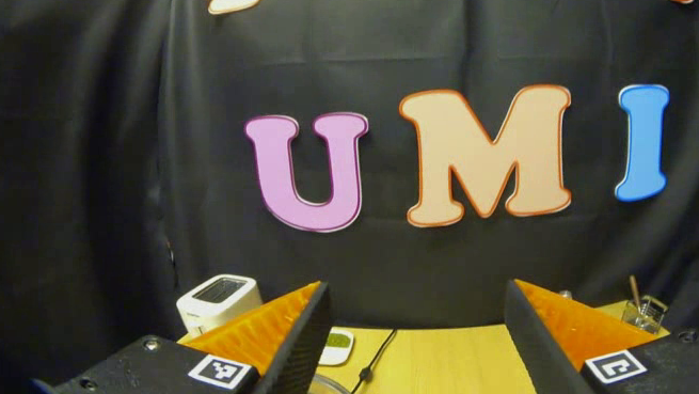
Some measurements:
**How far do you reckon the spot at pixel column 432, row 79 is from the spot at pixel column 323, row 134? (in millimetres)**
283 millimetres

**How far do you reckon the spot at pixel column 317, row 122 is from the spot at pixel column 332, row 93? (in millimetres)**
83 millimetres

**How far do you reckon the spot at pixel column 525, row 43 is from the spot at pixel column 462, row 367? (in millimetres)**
807 millimetres

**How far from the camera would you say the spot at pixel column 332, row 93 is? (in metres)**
0.746 metres

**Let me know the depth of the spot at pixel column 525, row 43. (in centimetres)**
60.9 centimetres

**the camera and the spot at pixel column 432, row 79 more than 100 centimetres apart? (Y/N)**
N

